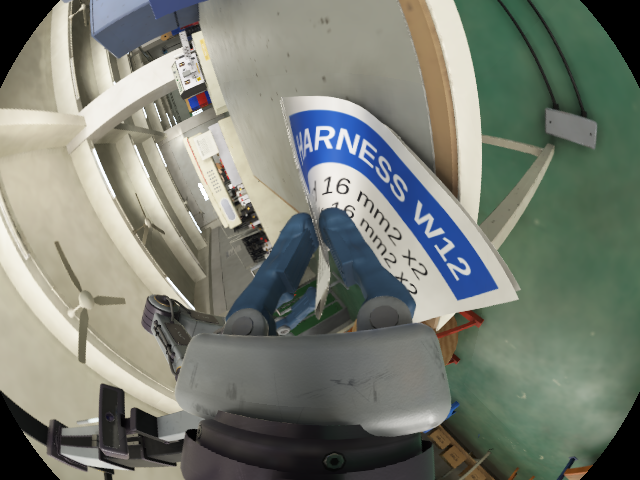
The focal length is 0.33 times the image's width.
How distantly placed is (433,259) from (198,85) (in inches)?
112.03

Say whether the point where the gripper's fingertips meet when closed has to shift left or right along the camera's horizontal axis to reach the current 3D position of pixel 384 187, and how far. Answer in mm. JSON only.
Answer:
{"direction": "right", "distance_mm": 42}

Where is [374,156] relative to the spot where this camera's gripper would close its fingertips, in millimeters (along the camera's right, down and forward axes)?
(34, -44, 1)

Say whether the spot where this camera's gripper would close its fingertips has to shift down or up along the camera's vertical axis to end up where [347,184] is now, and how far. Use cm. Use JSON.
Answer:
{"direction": "up", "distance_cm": 3.5}

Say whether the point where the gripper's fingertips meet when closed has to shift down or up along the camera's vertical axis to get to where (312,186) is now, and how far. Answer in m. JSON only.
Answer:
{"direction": "up", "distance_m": 0.028}

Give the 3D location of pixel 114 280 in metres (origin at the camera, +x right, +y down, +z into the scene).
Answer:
(-3.834, 0.756, 2.612)

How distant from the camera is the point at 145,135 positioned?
5.276 metres

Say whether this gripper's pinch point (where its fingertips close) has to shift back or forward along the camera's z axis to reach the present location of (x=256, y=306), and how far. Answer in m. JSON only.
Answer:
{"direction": "back", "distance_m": 0.043}

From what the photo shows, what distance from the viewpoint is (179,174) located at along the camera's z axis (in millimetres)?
9242

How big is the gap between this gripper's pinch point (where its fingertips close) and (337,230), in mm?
23

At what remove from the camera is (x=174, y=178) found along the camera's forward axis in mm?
9187

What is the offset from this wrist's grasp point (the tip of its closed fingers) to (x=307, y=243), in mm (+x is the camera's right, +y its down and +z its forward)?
(-6, 10, -13)

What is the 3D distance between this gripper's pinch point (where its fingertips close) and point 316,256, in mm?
4288

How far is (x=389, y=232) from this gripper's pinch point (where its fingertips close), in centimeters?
5.9

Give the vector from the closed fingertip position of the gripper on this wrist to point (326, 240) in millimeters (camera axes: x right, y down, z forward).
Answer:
(4, 9, -10)

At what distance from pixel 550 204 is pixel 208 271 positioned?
8.420 metres

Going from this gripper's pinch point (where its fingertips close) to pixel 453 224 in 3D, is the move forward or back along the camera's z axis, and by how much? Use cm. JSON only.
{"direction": "back", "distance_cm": 3.6}

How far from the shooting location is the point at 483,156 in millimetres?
610

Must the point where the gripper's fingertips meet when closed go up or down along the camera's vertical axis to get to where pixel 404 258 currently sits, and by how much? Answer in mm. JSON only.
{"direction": "down", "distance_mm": 22}

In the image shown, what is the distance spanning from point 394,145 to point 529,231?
34.76 inches
